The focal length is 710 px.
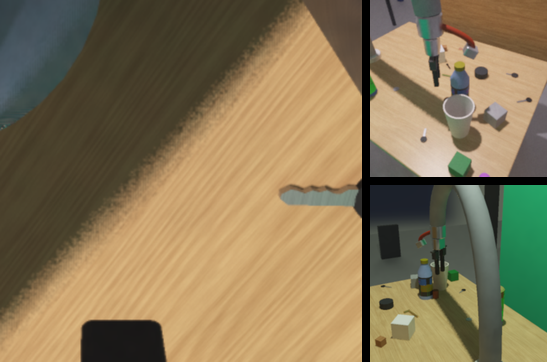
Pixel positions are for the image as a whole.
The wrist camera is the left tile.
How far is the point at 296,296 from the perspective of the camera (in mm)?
273

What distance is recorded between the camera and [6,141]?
8.78 inches

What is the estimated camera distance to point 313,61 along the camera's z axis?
22.6 cm

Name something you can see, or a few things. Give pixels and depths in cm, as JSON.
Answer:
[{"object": "key", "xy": [360, 196], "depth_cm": 25.0}]

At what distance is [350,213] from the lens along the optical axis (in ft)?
0.84

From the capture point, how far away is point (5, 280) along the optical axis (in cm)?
25.0

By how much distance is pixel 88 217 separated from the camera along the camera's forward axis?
24.2 cm

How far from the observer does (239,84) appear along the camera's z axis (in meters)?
0.23

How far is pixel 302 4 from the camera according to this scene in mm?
216
